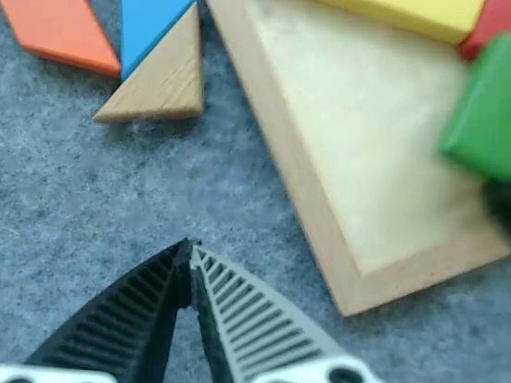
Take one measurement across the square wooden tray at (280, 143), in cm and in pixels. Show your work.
Real size ≈ 6.3 cm
Opposite edges: (267, 144), (462, 62)
Apparent size = √((462 − 267)² + (144 − 62)²) = 212 px
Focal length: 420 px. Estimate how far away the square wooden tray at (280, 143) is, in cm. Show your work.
Distance from the camera = focal length × real size / apparent size = 420 × 6.3 / 212 = 12.5 cm
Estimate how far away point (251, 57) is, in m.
0.13
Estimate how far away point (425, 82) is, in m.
0.13
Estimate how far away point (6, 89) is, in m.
0.14
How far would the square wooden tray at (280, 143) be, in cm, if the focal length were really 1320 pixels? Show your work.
Distance from the camera = focal length × real size / apparent size = 1320 × 6.3 / 212 = 39.2 cm
